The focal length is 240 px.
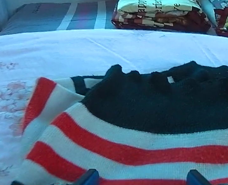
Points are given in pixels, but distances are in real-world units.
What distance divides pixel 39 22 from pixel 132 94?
4.267 ft

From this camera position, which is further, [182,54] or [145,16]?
[145,16]

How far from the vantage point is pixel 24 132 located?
0.207m

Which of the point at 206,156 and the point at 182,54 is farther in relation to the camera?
the point at 182,54

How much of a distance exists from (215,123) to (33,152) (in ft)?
0.533

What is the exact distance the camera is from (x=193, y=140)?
19.2 cm

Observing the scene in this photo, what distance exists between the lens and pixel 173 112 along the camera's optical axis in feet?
0.751

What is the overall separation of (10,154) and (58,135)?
6.8 centimetres

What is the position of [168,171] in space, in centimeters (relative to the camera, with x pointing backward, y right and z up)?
(-16.4, 4.0, -5.8)

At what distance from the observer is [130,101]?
0.801ft

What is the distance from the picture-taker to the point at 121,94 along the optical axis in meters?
0.252

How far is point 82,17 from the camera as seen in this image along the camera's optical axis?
1.404 meters

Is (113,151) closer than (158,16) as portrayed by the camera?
Yes

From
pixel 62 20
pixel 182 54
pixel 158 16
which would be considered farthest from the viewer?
pixel 62 20

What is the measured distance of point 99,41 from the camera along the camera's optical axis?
409mm

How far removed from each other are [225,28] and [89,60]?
1.094 metres

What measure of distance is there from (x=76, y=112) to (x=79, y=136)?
0.024 metres

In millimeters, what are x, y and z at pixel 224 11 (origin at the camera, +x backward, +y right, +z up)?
(-1218, 629, 496)

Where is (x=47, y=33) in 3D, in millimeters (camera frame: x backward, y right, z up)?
(-453, -134, 120)

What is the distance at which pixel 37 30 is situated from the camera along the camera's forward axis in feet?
4.145

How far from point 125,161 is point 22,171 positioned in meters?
0.080

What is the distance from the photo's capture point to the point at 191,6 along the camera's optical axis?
113.4 centimetres

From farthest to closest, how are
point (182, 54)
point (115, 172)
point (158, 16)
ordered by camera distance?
point (158, 16) → point (182, 54) → point (115, 172)
